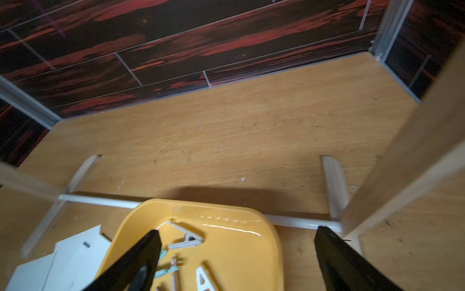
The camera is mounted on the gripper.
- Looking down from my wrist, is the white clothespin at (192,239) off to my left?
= yes
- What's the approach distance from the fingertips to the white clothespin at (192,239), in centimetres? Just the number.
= 11.3
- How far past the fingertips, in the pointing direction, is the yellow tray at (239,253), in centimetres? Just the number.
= 9.0
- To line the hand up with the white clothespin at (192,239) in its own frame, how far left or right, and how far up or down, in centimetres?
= left: 7.2 / down: 16.7
